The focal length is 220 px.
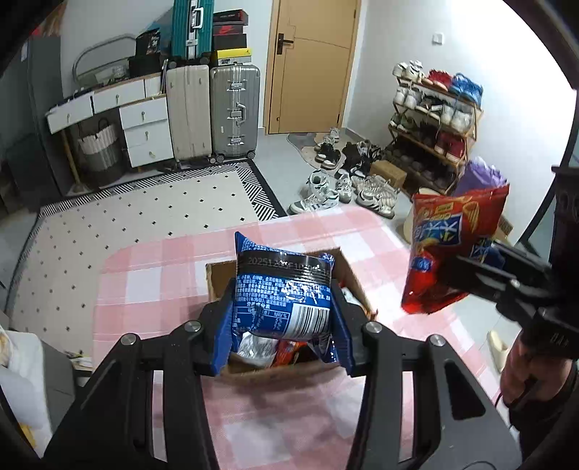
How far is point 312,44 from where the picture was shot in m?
2.005

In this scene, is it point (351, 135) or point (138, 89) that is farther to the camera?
point (351, 135)

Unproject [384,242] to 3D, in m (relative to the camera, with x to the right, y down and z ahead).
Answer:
(0.298, 0.047, 0.618)

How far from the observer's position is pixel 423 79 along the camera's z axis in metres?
1.303

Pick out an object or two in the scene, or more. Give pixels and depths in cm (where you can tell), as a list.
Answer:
- patterned rug (145,213): 149.3 cm
- blue snack packet (282,289): 10.3 cm
- open cardboard box (358,286): 34.9 cm
- shoe rack (434,127): 151.2 cm
- pink checked table (152,268): 46.8 cm
- red snack bag (449,250)

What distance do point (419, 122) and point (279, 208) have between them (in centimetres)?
159.2

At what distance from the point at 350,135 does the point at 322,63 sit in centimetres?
102.8

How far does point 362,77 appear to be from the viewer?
228.1 centimetres

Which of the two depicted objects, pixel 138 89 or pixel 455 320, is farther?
pixel 138 89

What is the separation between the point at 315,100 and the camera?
2519 millimetres

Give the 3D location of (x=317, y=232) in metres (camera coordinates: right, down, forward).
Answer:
(0.092, 0.018, 0.626)

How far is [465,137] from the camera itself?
4.051 feet

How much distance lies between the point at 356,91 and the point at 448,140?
1.562 m

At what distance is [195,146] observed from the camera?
193.3 cm

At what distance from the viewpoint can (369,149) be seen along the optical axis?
2222mm

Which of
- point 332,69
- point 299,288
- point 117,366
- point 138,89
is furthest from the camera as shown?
point 332,69

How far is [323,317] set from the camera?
102 mm

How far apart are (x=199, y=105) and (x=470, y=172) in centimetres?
232.5
